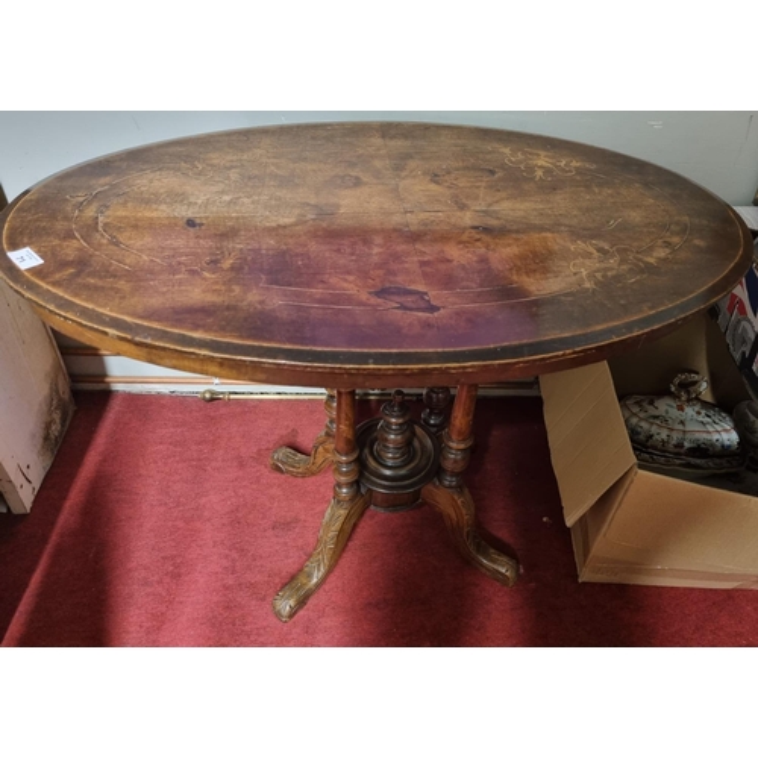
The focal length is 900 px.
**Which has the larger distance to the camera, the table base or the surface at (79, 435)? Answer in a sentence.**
Ranking the table base and the surface at (79, 435) by depth, the farther comes out as the surface at (79, 435).

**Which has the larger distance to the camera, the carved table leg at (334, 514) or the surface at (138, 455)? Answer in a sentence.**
Ranking the carved table leg at (334, 514) and the surface at (138, 455) by depth, the farther comes out as the surface at (138, 455).

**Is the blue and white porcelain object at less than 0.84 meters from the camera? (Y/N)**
N

